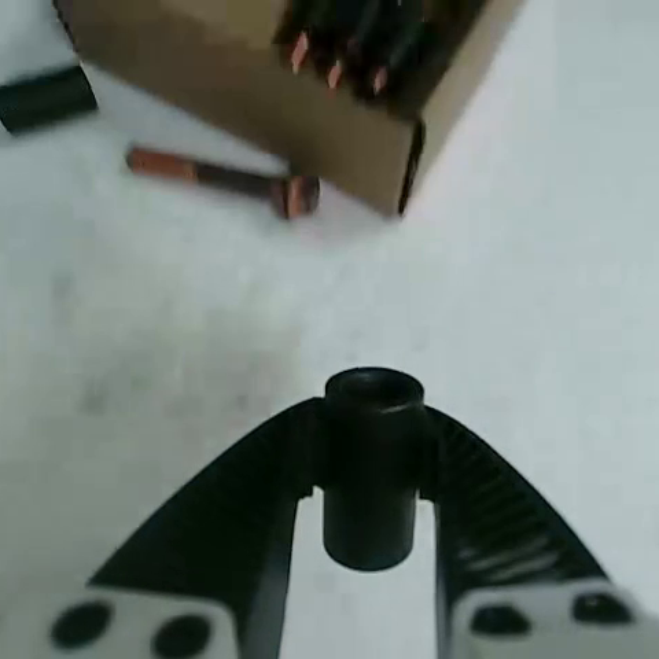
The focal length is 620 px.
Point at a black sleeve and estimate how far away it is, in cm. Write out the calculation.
Pixel: (371, 511)
Opposite edges: (377, 570), (383, 370)
Span in the image = √((383 − 377)² + (570 − 370)²) = 200 px
True span ≈ 4.4 cm
Distance from the camera = focal length × true span ÷ span in the image = 620 × 4.4 ÷ 200 = 13.6 cm
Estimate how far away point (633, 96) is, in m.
0.282
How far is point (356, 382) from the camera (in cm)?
13.2
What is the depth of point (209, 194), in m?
0.245
